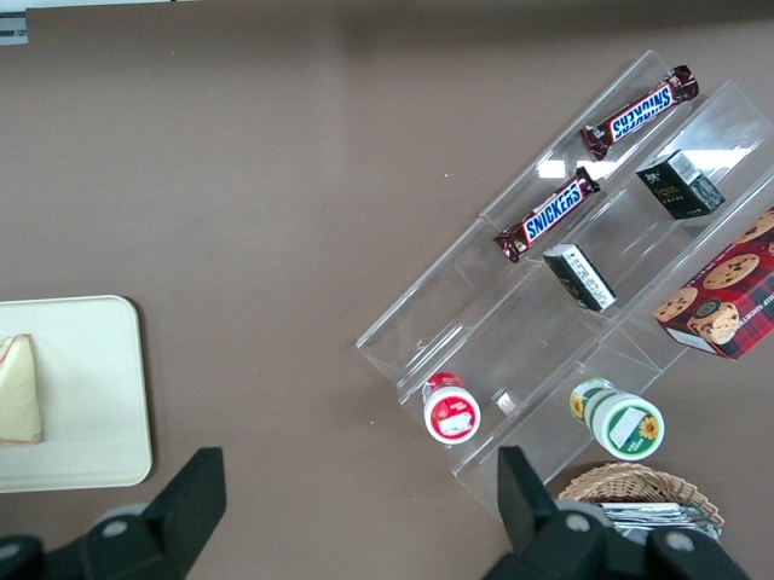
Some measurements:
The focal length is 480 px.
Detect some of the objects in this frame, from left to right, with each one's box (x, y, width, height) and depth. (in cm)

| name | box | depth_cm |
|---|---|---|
| clear plastic organizer | [357, 52, 417, 462] | 62.0 |
| white cup red lid | [423, 387, 57, 58] | 41.5 |
| chocolate bar | [493, 167, 107, 96] | 53.4 |
| chocolate bar | [543, 244, 74, 68] | 45.3 |
| white cup green label | [606, 405, 57, 51] | 38.0 |
| small black box | [636, 150, 88, 70] | 47.1 |

